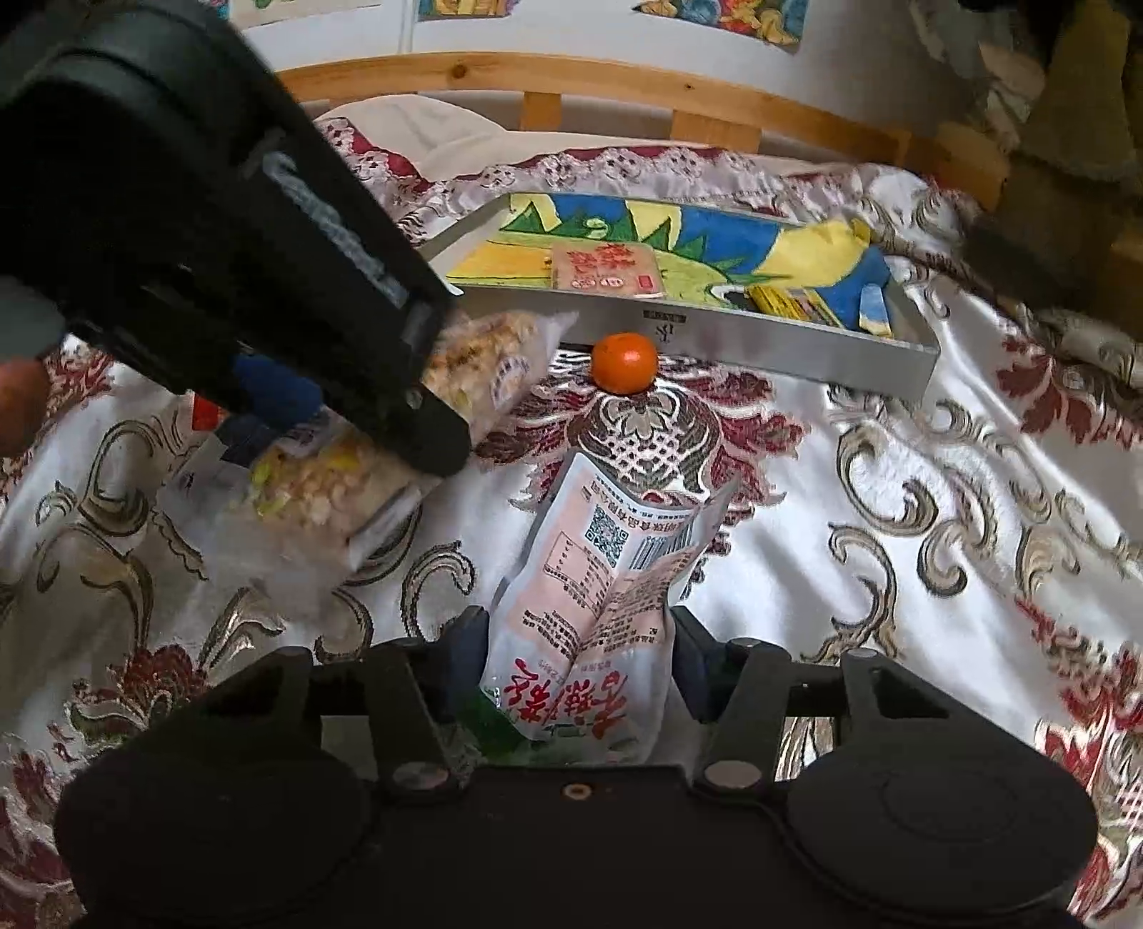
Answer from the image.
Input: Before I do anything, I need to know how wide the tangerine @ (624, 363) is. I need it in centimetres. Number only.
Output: 3.4
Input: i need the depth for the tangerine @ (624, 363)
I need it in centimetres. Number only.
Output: 25.2
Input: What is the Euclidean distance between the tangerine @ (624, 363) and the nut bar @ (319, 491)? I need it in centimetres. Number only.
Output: 16.6
